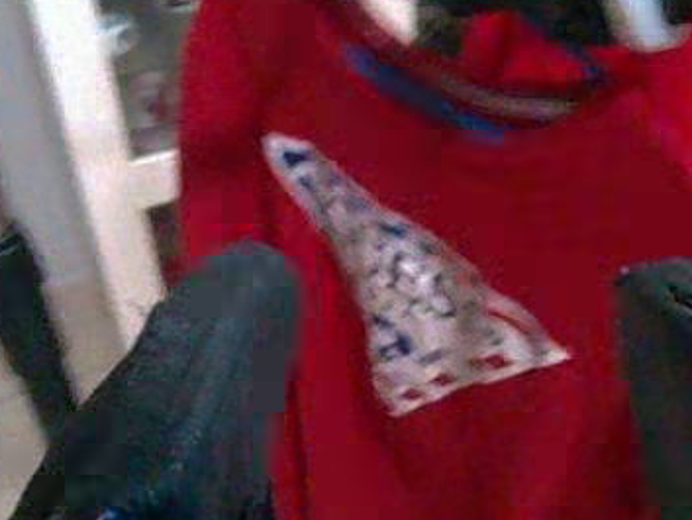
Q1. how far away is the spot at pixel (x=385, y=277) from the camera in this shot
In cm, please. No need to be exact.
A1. Maybe 52 cm.

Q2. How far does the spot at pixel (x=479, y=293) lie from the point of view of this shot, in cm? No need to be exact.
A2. Estimated at 48 cm.

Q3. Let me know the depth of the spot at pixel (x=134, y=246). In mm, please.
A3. Roughly 970 mm.

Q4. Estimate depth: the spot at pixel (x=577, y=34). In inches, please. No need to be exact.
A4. Depth: 13 in.

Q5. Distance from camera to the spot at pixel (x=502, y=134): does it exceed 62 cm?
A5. No.

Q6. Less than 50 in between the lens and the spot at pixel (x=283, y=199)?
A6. Yes.

